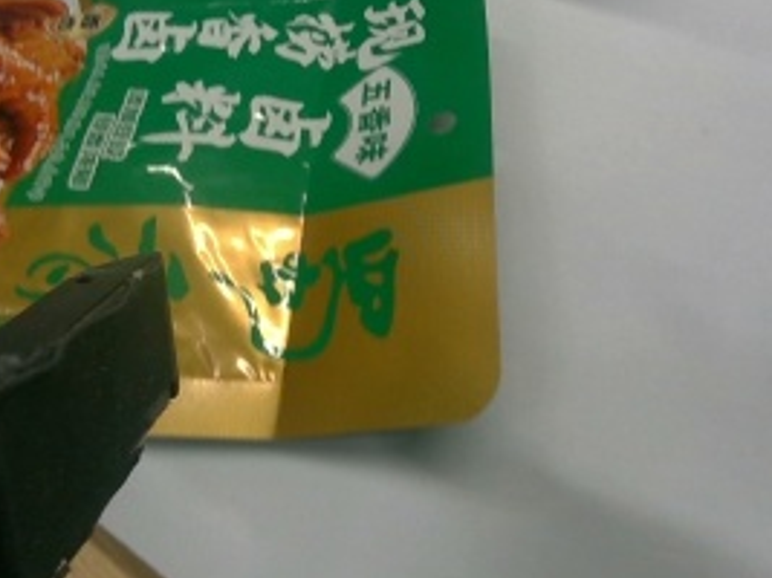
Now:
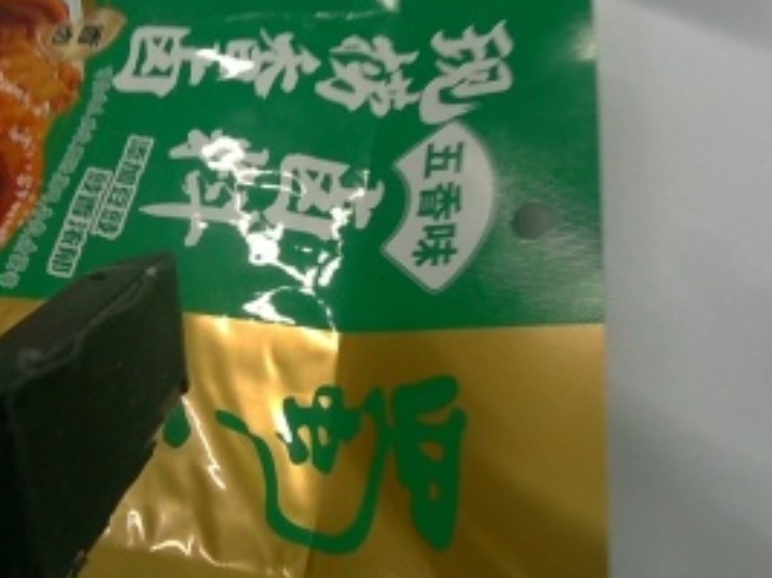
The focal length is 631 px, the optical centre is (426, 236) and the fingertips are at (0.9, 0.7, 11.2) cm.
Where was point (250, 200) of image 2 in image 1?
[228, 128]
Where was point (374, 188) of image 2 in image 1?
[324, 117]
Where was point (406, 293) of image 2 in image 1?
[351, 182]
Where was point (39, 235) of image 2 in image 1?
[59, 162]
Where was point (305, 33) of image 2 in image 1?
[264, 13]
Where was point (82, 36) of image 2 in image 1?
[84, 22]
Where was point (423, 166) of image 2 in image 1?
[361, 98]
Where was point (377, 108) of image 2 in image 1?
[324, 63]
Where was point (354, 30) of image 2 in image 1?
[303, 9]
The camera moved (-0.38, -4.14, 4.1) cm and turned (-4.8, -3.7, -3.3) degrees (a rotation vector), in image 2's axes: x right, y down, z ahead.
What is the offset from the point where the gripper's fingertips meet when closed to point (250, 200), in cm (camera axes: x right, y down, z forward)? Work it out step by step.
In image 1: (228, 128)
Lens distortion: small
With the camera's turn undone = (228, 128) rotated by (4.8, 3.7, 3.3) degrees = (277, 65)
Parallax in y = 65 - 200 = -135 px
Pixels from centre = 65 - 236 = -171 px
Depth = (focal length · move down - pixels from centre · move ahead) / parallax = (631 · (-4.14) - (-171) · 4.1) / (-135) = (-2612.34 - (-701.1)) / (-135) = -1911.24 / (-135) = 14.2 cm
Right of the camera = (x - centre x) · depth / focal length = (250 - 426) · 14.2 / 631 = -4.0 cm
Down from the camera = (y - centre y) · depth / focal length = (200 - 236) · 14.2 / 631 = -0.8 cm
From the fingertips = (right, down, depth) - fingertips = (-4.0, -0.8, 14.2) - (0.9, 0.7, 11.2) = (-4.9, -1.5, 3.0) cm
Between the fingers? no
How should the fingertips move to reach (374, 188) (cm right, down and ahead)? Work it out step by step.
In image 1: (324, 117)
Lens distortion: small
With the camera's turn undone = (324, 117) rotated by (4.8, 3.7, 3.3) degrees = (372, 58)
Parallax in y = 58 - 188 = -130 px
Pixels from centre = 58 - 236 = -178 px
Depth = (focal length · move down - pixels from centre · move ahead) / parallax = (631 · (-4.14) - (-178) · 4.1) / (-130) = (-2612.34 - (-729.8)) / (-130) = -1882.54 / (-130) = 14.5 cm
Right of the camera = (x - centre x) · depth / focal length = (374 - 426) · 14.5 / 631 = -1.2 cm
Down from the camera = (y - centre y) · depth / focal length = (188 - 236) · 14.5 / 631 = -1.1 cm
From the fingertips = (right, down, depth) - fingertips = (-1.2, -1.1, 14.5) - (0.9, 0.7, 11.2) = (-2.1, -1.8, 3.3) cm
Between the fingers? no
